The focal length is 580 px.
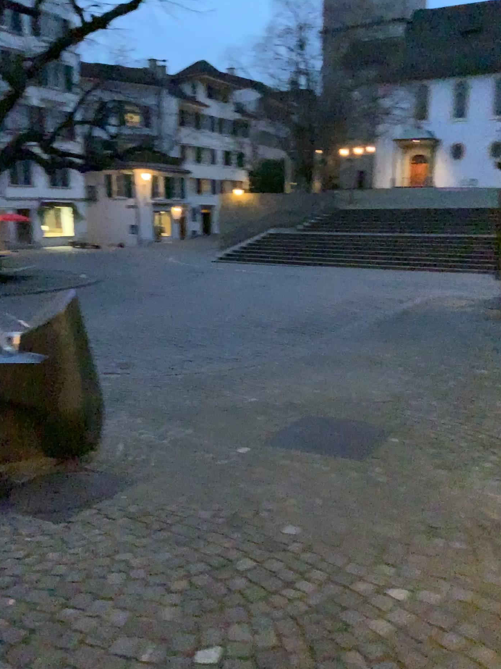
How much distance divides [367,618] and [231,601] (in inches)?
20.8

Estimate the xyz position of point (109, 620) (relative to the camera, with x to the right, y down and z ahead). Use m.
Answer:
(-0.53, 1.07, 2.18)

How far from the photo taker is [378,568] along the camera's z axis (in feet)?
8.37

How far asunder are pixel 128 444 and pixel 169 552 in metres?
1.81

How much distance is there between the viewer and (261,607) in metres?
2.27

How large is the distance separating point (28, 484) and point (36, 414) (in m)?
0.50

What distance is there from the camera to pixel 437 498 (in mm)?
3268

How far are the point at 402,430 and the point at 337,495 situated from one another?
50.8 inches

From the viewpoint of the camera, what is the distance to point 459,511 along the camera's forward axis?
3.09m

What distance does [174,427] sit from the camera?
4.76 meters

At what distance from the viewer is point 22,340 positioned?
4.01 metres

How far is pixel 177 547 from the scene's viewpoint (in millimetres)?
2748

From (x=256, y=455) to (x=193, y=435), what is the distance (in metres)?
0.67

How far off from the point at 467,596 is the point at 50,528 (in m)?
2.03

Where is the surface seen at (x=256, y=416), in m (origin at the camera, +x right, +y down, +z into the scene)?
(0.05, 0.71, 4.95)

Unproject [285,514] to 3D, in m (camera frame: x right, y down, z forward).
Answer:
(0.19, 0.97, 3.12)

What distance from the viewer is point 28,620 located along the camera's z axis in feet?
7.21

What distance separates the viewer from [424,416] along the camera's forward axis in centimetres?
473
